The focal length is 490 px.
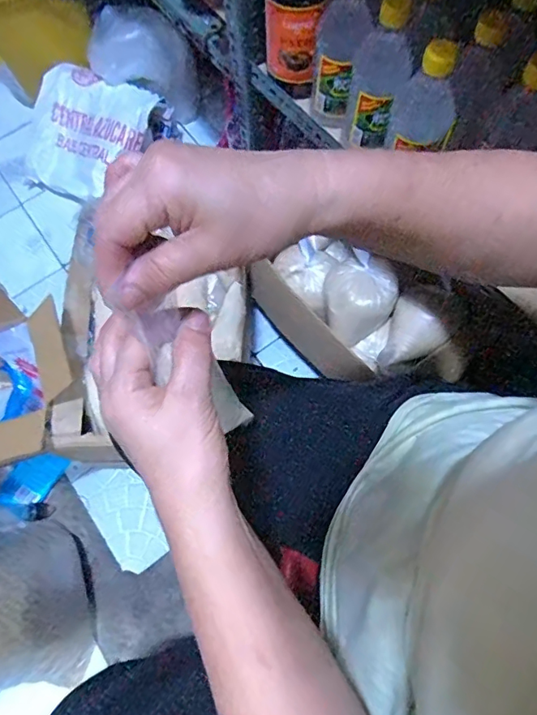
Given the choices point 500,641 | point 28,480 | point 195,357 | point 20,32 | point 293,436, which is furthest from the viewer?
point 20,32

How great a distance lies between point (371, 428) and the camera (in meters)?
0.543

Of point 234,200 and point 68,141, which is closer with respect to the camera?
point 234,200

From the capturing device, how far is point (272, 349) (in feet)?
3.086

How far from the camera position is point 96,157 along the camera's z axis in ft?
3.289

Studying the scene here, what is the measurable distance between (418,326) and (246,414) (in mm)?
413

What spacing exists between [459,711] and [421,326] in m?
0.587

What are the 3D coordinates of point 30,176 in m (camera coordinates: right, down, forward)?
(-0.517, -0.394, 1.062)

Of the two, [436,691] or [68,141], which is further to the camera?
[68,141]

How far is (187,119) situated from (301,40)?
2.101ft

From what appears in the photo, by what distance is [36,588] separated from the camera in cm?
66.3

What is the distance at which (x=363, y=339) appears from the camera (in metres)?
0.785

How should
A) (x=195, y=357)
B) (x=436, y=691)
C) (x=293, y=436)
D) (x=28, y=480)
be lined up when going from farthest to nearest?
(x=28, y=480)
(x=293, y=436)
(x=195, y=357)
(x=436, y=691)

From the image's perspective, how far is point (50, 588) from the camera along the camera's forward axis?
697mm

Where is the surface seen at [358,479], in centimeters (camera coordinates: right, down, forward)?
(8.1, 10.9, 43.6)

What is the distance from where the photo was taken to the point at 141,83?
3.283ft

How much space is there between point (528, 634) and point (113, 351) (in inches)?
9.51

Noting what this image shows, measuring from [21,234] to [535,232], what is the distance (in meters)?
1.050

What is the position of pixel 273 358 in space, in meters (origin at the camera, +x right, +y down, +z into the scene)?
(0.010, 0.002, 0.941)

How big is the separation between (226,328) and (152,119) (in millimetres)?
528

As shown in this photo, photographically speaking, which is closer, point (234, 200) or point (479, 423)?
point (234, 200)

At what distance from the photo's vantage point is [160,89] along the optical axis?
1024 mm

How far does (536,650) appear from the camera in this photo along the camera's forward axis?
17.6 cm
